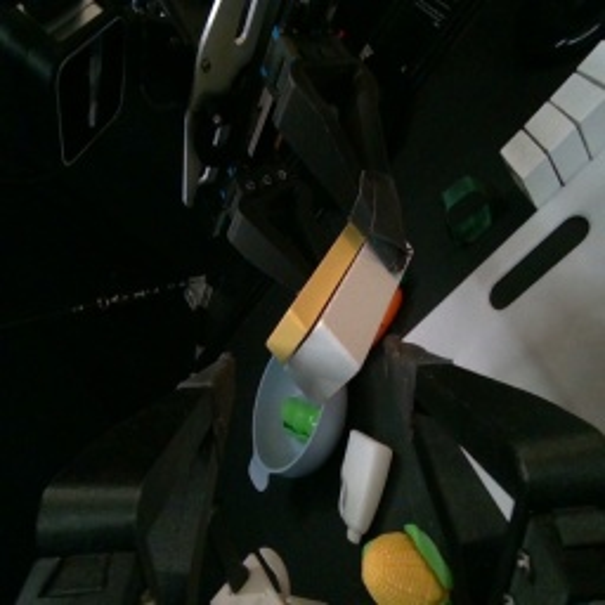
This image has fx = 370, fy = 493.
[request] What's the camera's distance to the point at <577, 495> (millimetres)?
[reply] 72
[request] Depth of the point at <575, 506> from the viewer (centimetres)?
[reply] 7.2
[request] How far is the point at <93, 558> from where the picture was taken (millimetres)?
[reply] 69
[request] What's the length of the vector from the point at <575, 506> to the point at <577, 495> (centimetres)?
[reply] 0.2
